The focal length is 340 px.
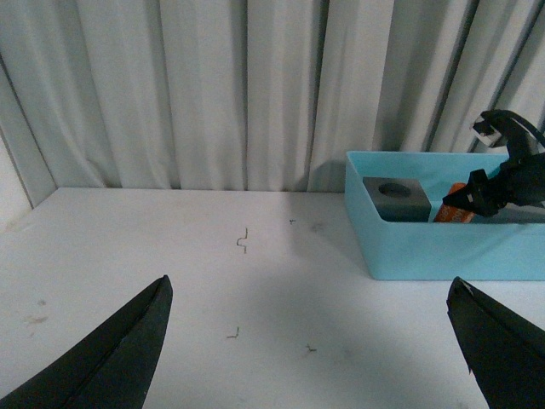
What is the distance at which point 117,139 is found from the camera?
0.61m

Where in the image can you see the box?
(443, 252)

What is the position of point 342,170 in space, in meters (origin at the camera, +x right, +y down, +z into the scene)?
(0.135, -0.074, 0.654)

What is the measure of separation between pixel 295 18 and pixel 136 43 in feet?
0.82

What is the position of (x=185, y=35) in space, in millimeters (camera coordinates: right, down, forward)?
(-133, -266, 516)

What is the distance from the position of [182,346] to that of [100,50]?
1.508 ft

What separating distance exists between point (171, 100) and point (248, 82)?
13.6 centimetres

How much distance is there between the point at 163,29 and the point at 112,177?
309 mm

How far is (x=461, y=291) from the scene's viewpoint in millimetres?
94

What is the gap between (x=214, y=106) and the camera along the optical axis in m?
0.58

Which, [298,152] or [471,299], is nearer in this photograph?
[471,299]

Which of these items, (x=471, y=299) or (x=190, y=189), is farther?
(x=190, y=189)

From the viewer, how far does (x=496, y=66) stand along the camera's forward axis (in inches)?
21.36

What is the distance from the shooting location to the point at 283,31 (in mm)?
511

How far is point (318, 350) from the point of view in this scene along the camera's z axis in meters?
0.38

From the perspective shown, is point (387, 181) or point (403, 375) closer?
point (403, 375)

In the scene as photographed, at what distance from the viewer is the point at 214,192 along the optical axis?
682 mm

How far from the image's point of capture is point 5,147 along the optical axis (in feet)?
1.87
